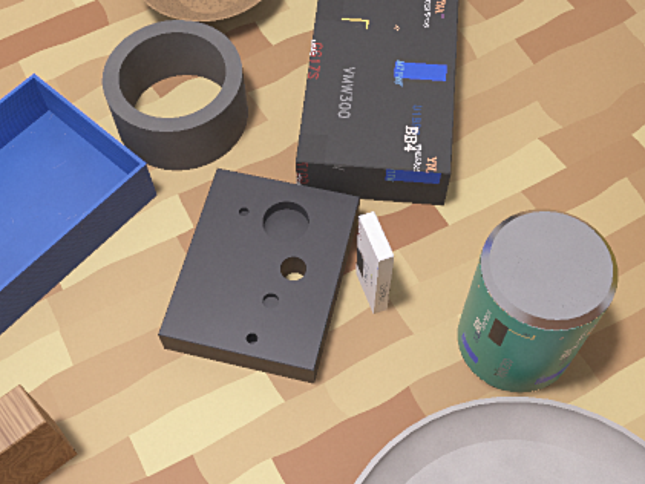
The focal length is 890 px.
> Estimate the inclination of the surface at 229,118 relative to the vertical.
0°
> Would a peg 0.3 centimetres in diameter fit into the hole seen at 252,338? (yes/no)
yes
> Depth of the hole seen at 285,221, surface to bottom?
1.0 centimetres
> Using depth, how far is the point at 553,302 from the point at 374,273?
11.6 centimetres
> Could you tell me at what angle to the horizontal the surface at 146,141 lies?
90°
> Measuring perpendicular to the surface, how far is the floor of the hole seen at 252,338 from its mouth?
1.4 centimetres
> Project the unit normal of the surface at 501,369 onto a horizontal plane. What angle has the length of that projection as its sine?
90°
